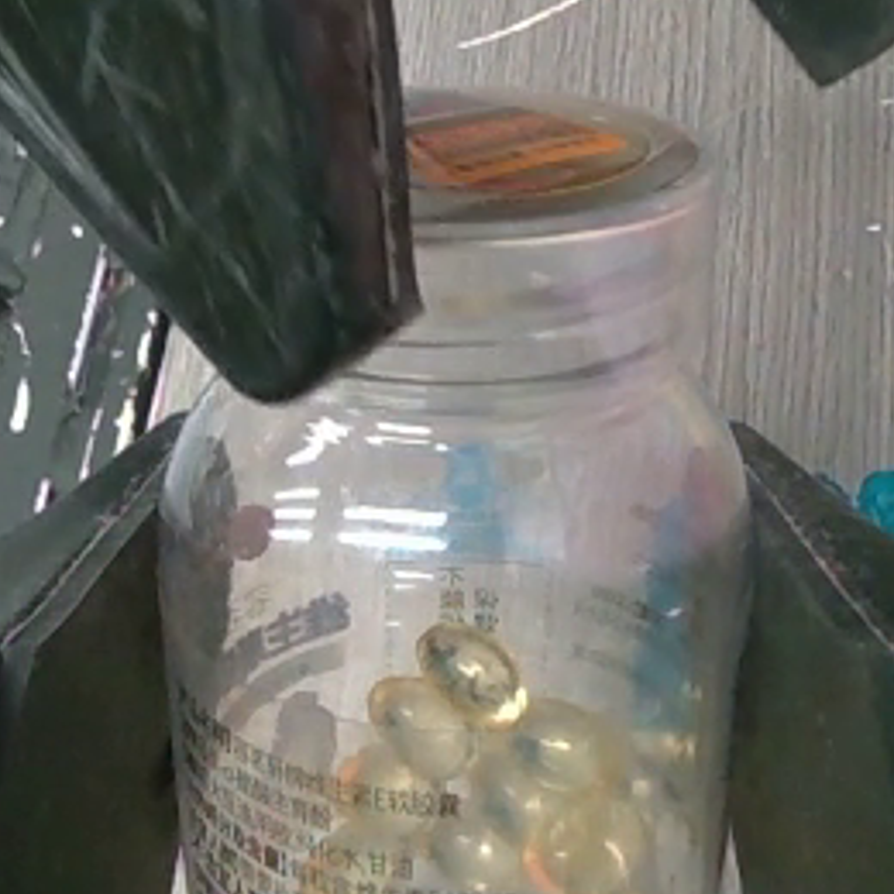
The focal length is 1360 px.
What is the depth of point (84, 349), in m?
0.347
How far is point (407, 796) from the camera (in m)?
0.098
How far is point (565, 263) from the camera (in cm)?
9.0
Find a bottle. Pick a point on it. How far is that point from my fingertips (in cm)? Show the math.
Where the fingertips would meet: pixel (456, 449), depth ≈ 14.9 cm
Bottle: pixel (452, 572), depth ≈ 9.3 cm
Forward = object depth - fingertip depth = 9.3 - 14.9 = -5.6 cm
Right of the fingertips ≈ 0.0 cm
Down from the fingertips ≈ 0.2 cm
Straight-line distance = √(forward² + right² + down²) = √((-5.6)² + 0.0² + 0.2²) = 5.6 cm
